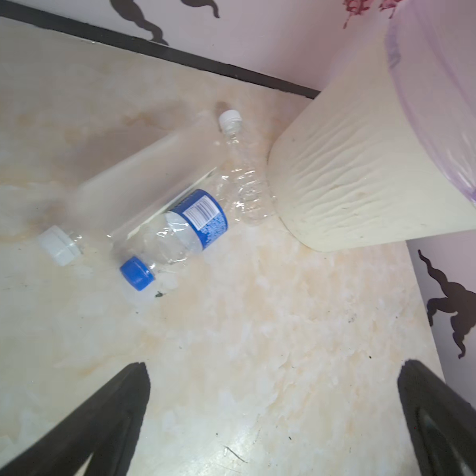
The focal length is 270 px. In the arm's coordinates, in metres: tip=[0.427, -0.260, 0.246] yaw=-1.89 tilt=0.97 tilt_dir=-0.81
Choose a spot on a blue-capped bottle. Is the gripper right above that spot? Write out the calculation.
Blue-capped bottle: pixel (183, 230)
Spot straight below the gripper: (140, 348)
Offset right in the image ≈ 0.017 m
Offset up in the image ≈ 0.108 m
Image right, in the arm's axes = (cos(yaw), sin(yaw)) = (cos(-1.89), sin(-1.89)) = (-0.314, -0.949)
Image up, in the arm's axes = (-sin(yaw), cos(yaw)) = (0.949, -0.314)
Move = offset right · image right + offset up · image up = 0.017 · (-0.314, -0.949) + 0.108 · (0.949, -0.314) = (0.097, -0.050) m
Target = tip + move = (0.427, -0.260) + (0.097, -0.050) = (0.524, -0.310) m
Length of the move = √(0.097² + (-0.050)²) = 0.109 m
Lined up (within 0.02 m)? 0.109 ≥ 0.02, so no
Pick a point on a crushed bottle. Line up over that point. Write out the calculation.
Crushed bottle: pixel (245, 185)
Spot straight below the gripper: (140, 348)
Offset right in the image ≈ 0.114 m
Offset up in the image ≈ 0.206 m
Image right, in the arm's axes = (cos(yaw), sin(yaw)) = (cos(-1.89), sin(-1.89)) = (-0.314, -0.949)
Image up, in the arm's axes = (-sin(yaw), cos(yaw)) = (0.949, -0.314)
Move = offset right · image right + offset up · image up = 0.114 · (-0.314, -0.949) + 0.206 · (0.949, -0.314) = (0.160, -0.173) m
Target = tip + move = (0.427, -0.260) + (0.160, -0.173) = (0.587, -0.433) m
Length of the move = √(0.160² + (-0.173)²) = 0.236 m
Lined up already (within 0.02 m)? 0.236 ≥ 0.02, so no
